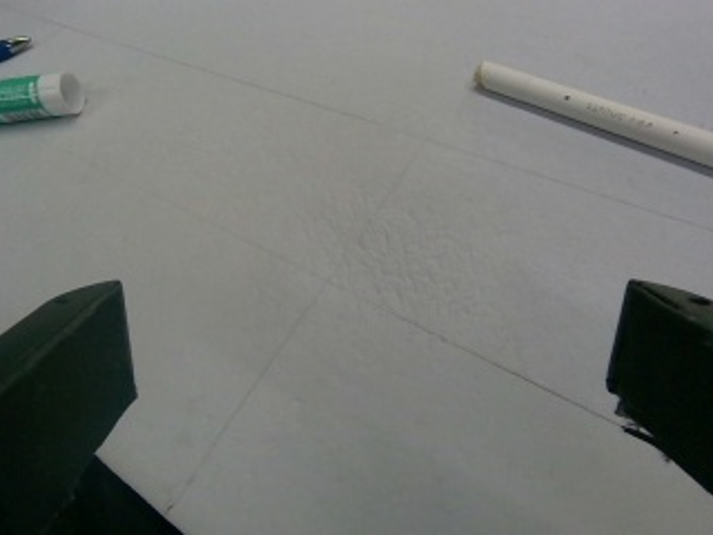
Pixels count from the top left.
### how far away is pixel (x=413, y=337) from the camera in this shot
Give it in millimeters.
195 millimeters

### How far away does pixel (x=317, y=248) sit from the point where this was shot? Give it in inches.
8.7 inches

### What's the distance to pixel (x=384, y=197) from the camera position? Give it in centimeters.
23.2 centimeters

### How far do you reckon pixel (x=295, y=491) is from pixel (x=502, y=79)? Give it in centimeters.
21.4 centimeters

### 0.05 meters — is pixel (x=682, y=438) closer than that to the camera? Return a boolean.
False

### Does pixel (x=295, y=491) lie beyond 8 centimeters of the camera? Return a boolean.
True

